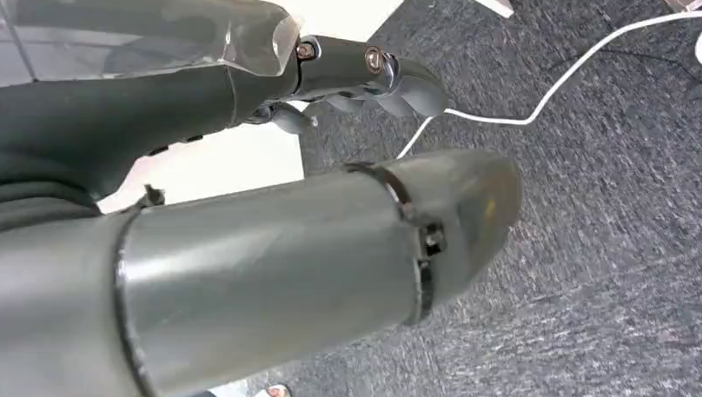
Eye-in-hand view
Distance between the point at (486,94) and the point at (672,304) please
Give it in centimetres. Roughly is fine. Just the number.
44
Depth reading at the point at (412,356)? Give it in centimetres. Roughly is fine. Just the number.
78
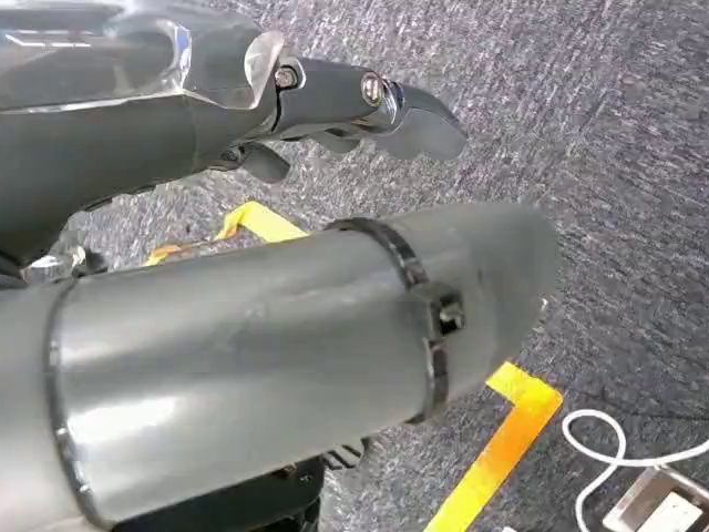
Distance between the point at (692,228) and the point at (522,61) please
Give it in centimetres. Roughly is fine. Just the number.
29
Depth reading at the point at (522,61)? Give it in centimetres. Roughly is fine. Just the number.
61
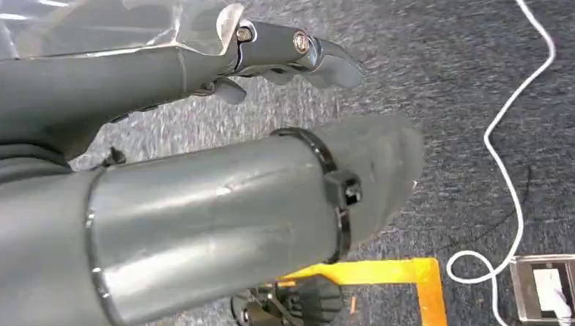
Distance between the point at (414,99) and the floor socket @ (555,283) please
Give it in centimetres. Roughly is fine. Just the number.
41
Depth reading at the floor socket @ (555,283)? Give it in centimetres. Roughly is fine. Just the number.
57
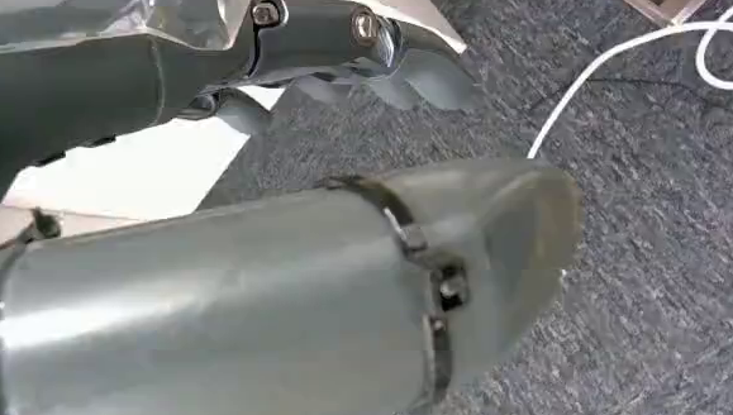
Distance between the carpeted floor @ (704,306) and the point at (609,49) please
Give it in centimetres. Roughly is fine. Just the number.
31
Depth reading at the point at (594,280)? Give it in centimetres. Roughly is fine. Just the number.
64
